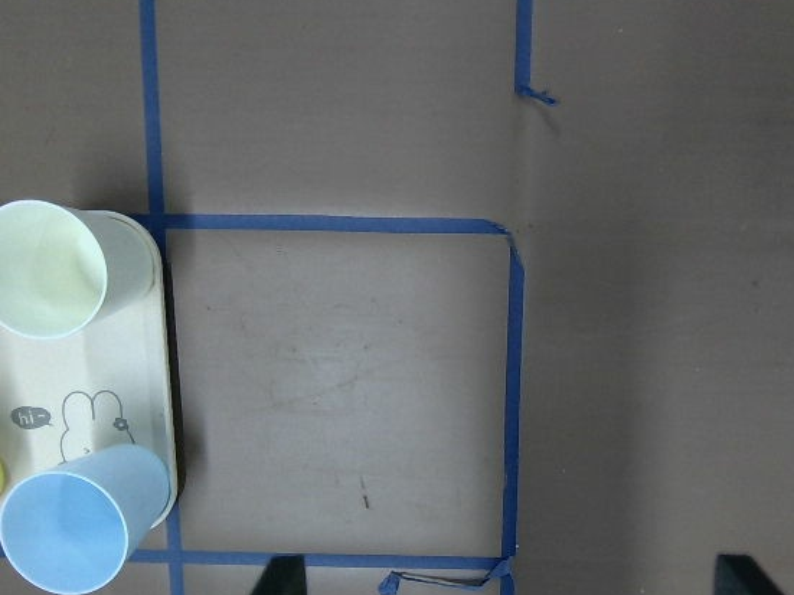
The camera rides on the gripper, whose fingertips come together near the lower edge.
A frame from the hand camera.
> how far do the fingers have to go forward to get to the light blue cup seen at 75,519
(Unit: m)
0.269
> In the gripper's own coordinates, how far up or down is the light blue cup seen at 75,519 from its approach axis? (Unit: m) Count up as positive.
-0.100
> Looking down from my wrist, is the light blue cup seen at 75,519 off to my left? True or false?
true
